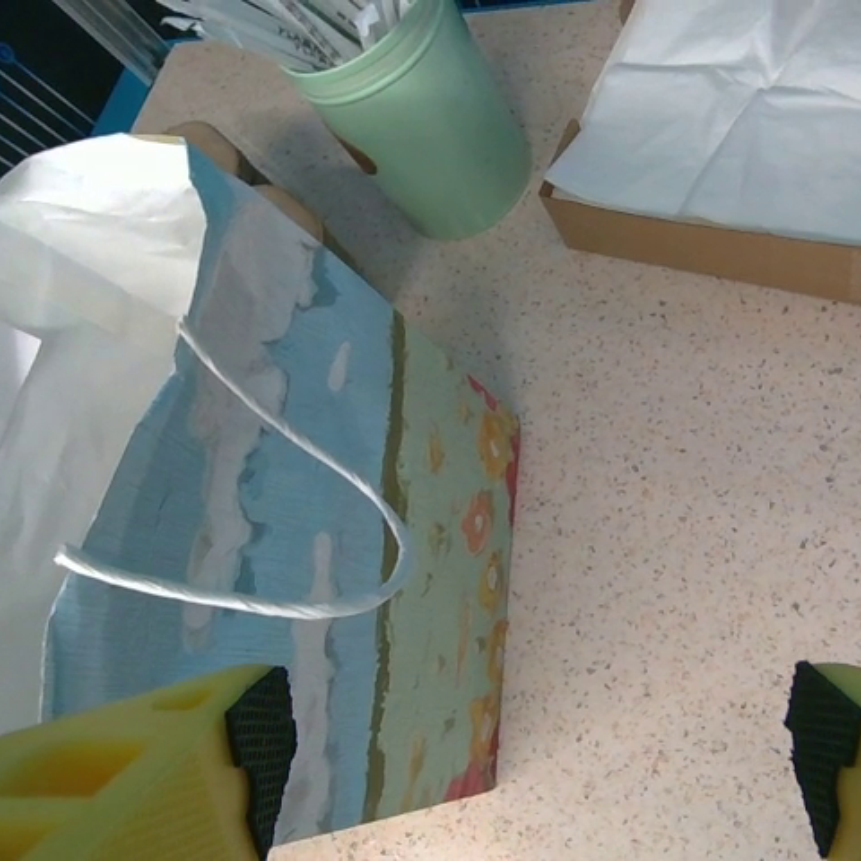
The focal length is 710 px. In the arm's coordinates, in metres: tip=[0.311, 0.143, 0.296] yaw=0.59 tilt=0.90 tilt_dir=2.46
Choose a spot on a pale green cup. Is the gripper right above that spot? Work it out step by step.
Pale green cup: pixel (427, 128)
Where the gripper would land: (737, 716)
Offset right in the image ≈ -0.134 m
Offset up in the image ≈ 0.325 m
Image right, in the arm's axes = (cos(yaw), sin(yaw)) = (cos(0.59), sin(0.59)) = (0.831, 0.556)
Image up, in the arm's axes = (-sin(yaw), cos(yaw)) = (-0.556, 0.831)
Move = offset right × image right + offset up × image up = -0.134 × (0.831, 0.556) + 0.325 × (-0.556, 0.831) = (-0.292, 0.196) m
Target = tip + move = (0.311, 0.143) + (-0.292, 0.196) = (0.019, 0.339) m
Length of the move = √((-0.292)² + 0.196²) = 0.352 m
Lined up (within 0.02 m)? 0.352 ≥ 0.02, so no
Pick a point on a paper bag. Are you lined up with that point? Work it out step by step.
Paper bag: pixel (275, 504)
Where the gripper would land: (737, 716)
Offset right in the image ≈ -0.126 m
Offset up in the image ≈ 0.065 m
Image right, in the arm's axes = (cos(yaw), sin(yaw)) = (cos(0.59), sin(0.59)) = (0.831, 0.556)
Image up, in the arm's axes = (-sin(yaw), cos(yaw)) = (-0.556, 0.831)
Move = offset right × image right + offset up × image up = -0.126 × (0.831, 0.556) + 0.065 × (-0.556, 0.831) = (-0.141, -0.016) m
Target = tip + move = (0.311, 0.143) + (-0.141, -0.016) = (0.170, 0.127) m
Length of the move = √((-0.141)² + (-0.016)²) = 0.142 m
Lined up (within 0.02 m)? 0.142 ≥ 0.02, so no
